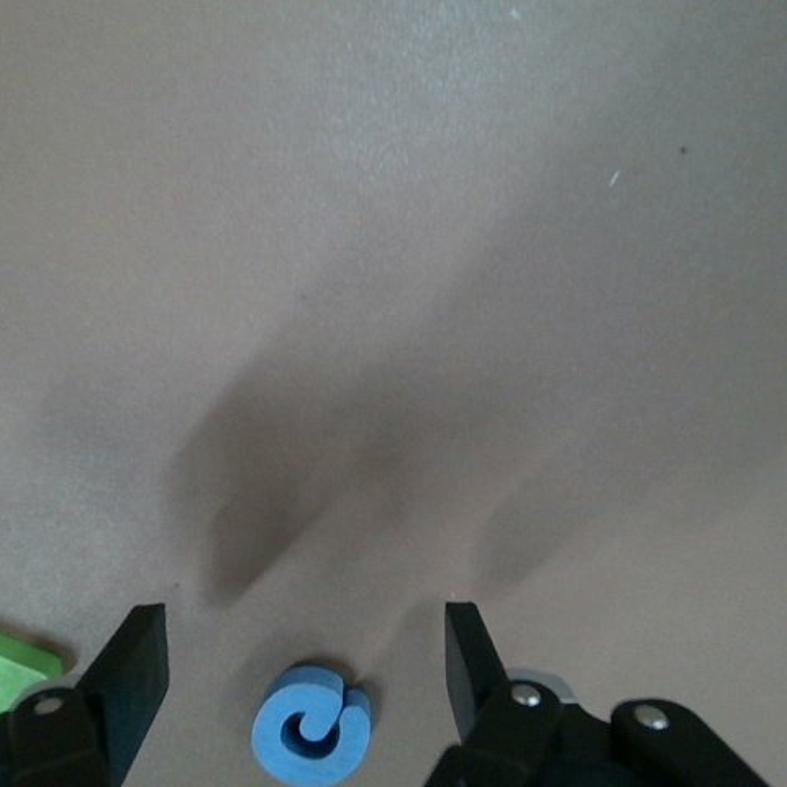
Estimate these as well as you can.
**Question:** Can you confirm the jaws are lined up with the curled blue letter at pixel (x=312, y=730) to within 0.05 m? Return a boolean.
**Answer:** True

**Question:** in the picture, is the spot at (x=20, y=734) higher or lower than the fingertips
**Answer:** Lower

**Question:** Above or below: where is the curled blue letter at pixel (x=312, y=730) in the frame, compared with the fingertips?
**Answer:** Below

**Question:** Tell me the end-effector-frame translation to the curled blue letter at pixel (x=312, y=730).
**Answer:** 0.001 m right, 0.033 m down, 0.006 m forward

